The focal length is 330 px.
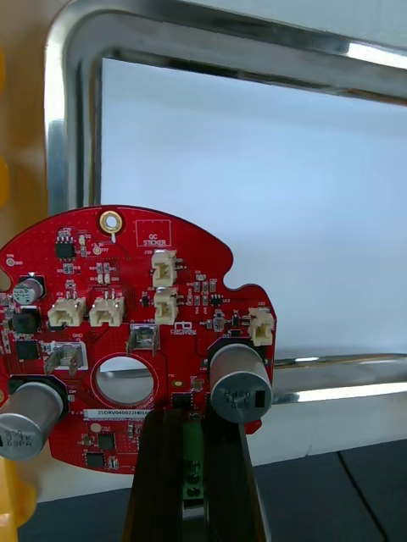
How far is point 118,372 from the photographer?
24.5 cm

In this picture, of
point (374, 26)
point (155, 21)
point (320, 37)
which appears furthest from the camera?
point (374, 26)

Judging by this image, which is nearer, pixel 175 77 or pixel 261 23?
pixel 261 23

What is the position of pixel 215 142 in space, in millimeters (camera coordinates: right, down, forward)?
(14, -82, 227)

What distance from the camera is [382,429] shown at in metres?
0.346

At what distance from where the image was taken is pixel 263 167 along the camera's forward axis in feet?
0.786

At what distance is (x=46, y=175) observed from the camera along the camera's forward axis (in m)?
0.186

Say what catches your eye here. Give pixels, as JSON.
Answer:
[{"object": "round red circuit board", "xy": [127, 312]}]

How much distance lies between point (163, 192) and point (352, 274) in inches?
6.86

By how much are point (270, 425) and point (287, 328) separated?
3.95 inches

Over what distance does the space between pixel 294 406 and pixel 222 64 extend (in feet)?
0.946

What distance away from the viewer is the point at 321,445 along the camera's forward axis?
0.331 metres

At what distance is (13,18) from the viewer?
0.185 metres

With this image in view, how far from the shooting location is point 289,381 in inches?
10.65

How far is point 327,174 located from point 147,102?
14.3 centimetres

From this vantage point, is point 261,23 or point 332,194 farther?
point 332,194

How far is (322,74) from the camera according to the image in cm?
22.5

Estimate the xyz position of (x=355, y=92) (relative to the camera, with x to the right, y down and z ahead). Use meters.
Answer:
(0.118, -0.125, 0.243)
